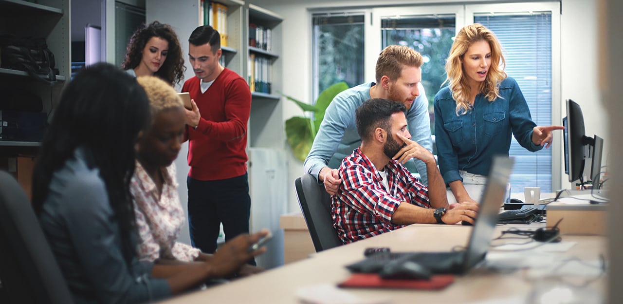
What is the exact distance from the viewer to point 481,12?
5320 millimetres

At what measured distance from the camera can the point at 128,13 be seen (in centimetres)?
428

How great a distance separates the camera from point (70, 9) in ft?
11.7

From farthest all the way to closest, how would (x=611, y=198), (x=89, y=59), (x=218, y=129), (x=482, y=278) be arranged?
(x=89, y=59) → (x=218, y=129) → (x=482, y=278) → (x=611, y=198)

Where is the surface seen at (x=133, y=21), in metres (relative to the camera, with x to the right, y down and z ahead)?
(-1.28, -0.94, 4.34)

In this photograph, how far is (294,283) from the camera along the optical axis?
45.0 inches

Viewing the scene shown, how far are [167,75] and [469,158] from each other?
1671 millimetres

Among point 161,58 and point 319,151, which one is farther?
point 161,58

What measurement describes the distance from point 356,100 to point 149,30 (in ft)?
4.01

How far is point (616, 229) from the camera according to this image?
3.11ft

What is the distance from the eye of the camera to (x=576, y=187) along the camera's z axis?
11.1 feet

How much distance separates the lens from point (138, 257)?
55.2 inches

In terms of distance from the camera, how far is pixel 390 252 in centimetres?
145

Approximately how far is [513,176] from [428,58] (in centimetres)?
130

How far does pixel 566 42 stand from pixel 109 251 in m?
4.88

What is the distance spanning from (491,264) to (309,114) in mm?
4374

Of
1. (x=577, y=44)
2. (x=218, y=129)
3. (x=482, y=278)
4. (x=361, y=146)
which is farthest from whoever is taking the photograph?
(x=577, y=44)

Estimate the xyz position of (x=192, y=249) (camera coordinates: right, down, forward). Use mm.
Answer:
(-343, 279, 1728)

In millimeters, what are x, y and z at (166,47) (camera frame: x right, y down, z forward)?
(-783, -567, 3250)

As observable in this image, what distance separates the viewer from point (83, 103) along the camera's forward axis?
4.01ft

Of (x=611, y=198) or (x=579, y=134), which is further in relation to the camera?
(x=579, y=134)

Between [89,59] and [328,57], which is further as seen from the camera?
[328,57]

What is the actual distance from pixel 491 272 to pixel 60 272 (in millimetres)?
854
